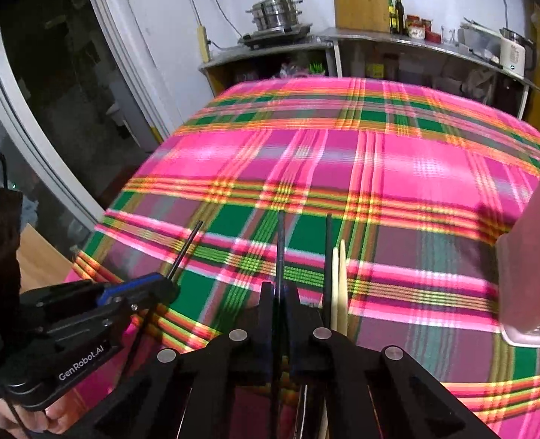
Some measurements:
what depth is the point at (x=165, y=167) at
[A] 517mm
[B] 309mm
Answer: B
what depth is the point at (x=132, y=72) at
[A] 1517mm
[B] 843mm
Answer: B
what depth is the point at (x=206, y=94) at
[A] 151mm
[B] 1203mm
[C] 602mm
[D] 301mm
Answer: B
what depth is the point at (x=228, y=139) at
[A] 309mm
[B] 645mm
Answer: A
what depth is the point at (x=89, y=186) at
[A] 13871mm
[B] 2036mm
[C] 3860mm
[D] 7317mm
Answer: B
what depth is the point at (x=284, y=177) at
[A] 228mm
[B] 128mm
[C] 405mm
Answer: A
